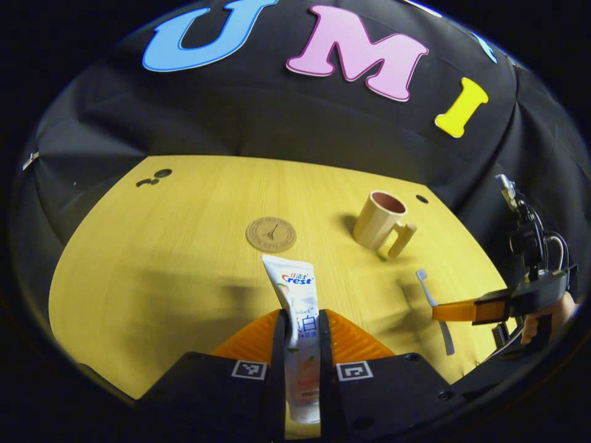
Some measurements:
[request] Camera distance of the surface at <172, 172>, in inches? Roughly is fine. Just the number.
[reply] 19
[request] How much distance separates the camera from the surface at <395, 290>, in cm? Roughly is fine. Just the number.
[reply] 30
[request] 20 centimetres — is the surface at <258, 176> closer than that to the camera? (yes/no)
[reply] No
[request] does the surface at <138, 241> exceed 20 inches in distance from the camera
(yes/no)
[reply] No
